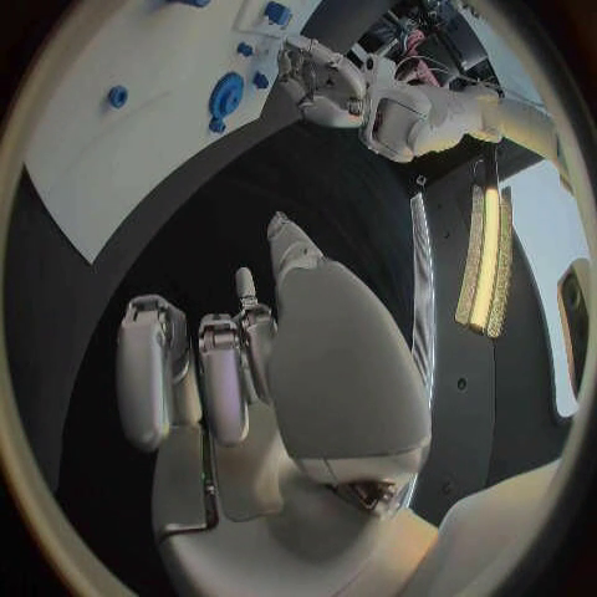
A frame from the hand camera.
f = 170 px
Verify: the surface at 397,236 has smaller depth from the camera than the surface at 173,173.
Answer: No
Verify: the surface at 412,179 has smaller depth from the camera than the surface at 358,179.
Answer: No
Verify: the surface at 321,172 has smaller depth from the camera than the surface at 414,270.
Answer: Yes
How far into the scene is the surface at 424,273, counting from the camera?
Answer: Approx. 1.38 m
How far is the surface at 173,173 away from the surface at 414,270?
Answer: Approx. 1.91 m
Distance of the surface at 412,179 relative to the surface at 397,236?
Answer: Approx. 1.41 m
